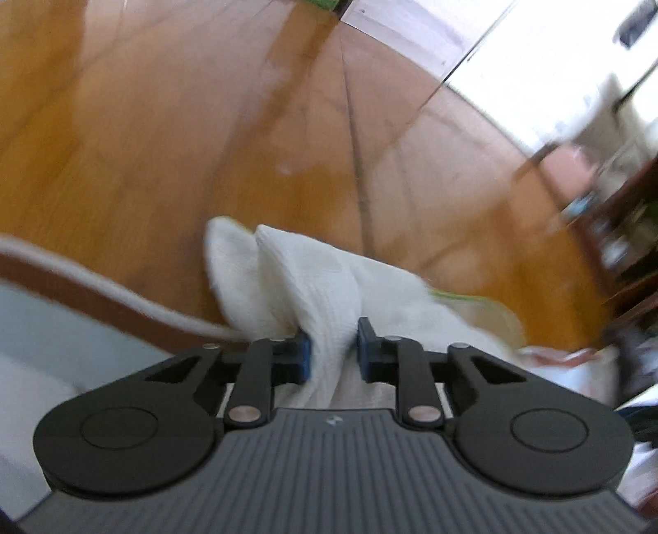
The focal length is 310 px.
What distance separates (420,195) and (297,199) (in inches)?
7.15

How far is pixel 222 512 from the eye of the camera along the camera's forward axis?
0.035m

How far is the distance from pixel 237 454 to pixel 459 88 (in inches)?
49.58

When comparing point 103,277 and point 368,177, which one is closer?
point 103,277

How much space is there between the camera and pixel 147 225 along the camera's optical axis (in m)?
0.166

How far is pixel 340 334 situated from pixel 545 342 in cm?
40.8

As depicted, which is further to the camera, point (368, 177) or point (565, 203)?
point (565, 203)

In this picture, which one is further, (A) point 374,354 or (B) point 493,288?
(B) point 493,288

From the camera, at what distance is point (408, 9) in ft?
2.411

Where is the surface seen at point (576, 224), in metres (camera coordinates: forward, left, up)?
(0.955, -0.980, 0.166)

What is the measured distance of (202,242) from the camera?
0.182 metres

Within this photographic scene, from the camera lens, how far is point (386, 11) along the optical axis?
0.748 meters

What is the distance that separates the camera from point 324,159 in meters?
0.294

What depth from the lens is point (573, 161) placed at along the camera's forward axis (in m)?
1.040

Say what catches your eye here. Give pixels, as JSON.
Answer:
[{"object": "white waffle-weave garment", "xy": [296, 271]}]

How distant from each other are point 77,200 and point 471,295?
1.197 ft

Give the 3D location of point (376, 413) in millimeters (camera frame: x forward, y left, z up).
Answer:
(65, -9, -34)

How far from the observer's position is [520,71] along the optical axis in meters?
0.852
